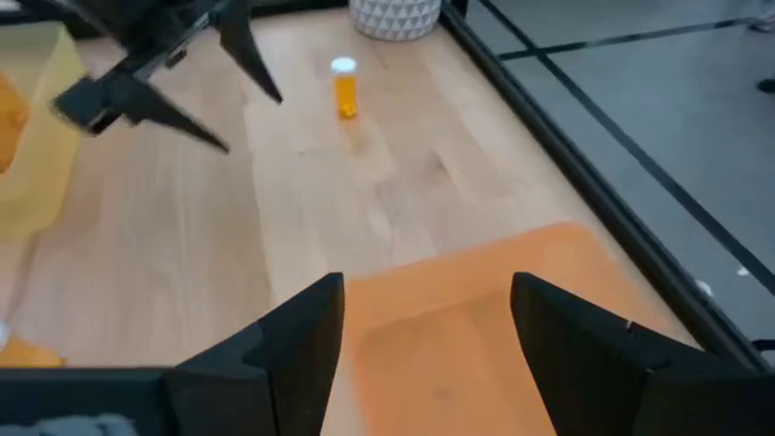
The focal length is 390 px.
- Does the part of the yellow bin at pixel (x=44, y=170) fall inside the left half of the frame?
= yes
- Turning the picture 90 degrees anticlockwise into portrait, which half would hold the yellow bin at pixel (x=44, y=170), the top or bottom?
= bottom
